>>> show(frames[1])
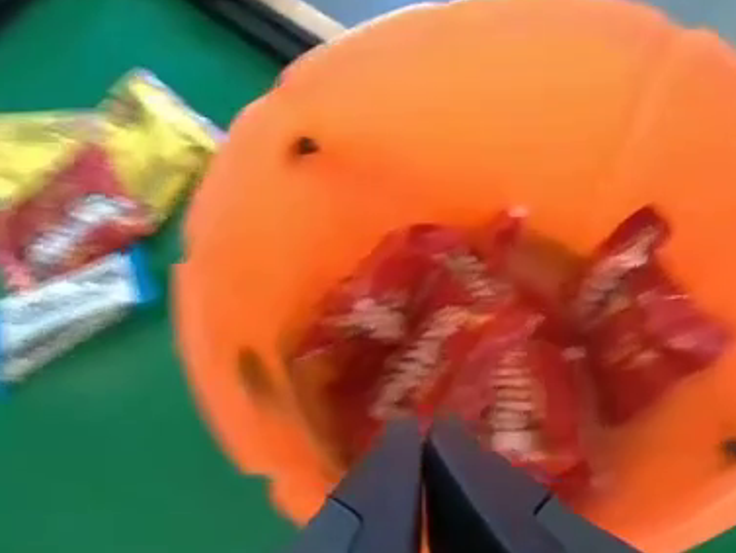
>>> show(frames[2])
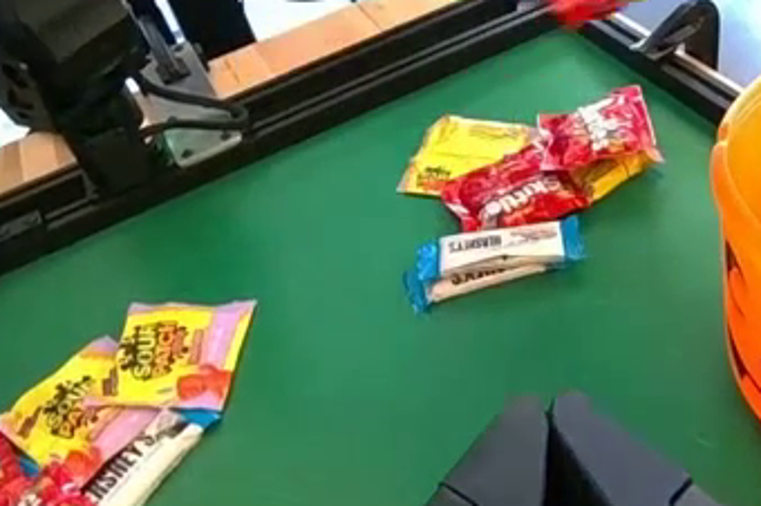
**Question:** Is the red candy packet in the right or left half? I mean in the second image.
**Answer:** right

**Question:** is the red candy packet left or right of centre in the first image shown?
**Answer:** left

